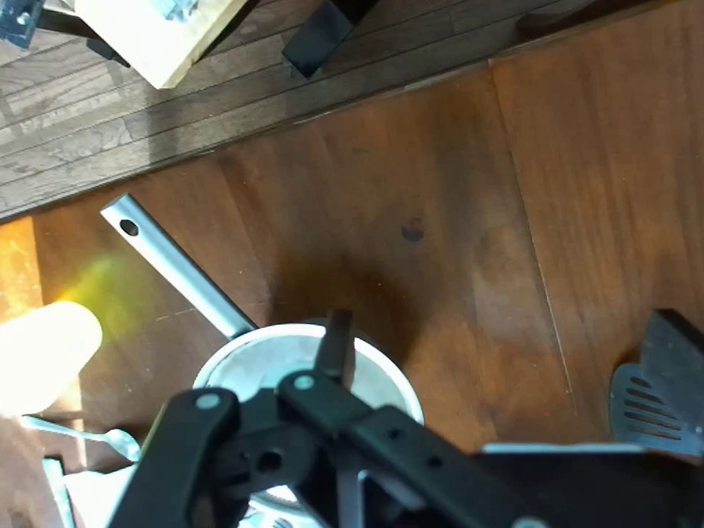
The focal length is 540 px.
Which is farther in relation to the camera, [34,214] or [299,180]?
[34,214]

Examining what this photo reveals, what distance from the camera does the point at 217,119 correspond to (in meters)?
1.278

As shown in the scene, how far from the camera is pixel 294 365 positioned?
1.403 ft

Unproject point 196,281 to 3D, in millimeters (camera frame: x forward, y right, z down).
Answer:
(407, -114, 13)

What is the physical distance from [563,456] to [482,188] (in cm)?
37.7

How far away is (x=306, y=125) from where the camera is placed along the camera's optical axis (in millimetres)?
452

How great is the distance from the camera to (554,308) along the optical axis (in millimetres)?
476

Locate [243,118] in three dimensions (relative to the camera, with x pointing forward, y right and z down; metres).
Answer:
(1.267, -0.246, -0.335)

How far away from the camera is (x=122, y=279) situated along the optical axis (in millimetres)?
521

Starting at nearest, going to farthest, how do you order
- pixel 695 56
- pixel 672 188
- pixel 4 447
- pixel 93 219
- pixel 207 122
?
pixel 695 56 → pixel 672 188 → pixel 93 219 → pixel 4 447 → pixel 207 122

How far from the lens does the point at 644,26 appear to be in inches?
15.40

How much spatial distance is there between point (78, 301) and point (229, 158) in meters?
0.209

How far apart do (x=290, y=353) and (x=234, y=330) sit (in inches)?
1.85

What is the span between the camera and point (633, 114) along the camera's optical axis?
0.412m

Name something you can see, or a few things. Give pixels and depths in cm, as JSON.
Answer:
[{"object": "lid", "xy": [250, 367], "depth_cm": 43.6}]

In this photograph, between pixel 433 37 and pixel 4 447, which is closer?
pixel 4 447

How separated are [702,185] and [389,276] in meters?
0.274

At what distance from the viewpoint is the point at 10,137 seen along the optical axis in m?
1.366
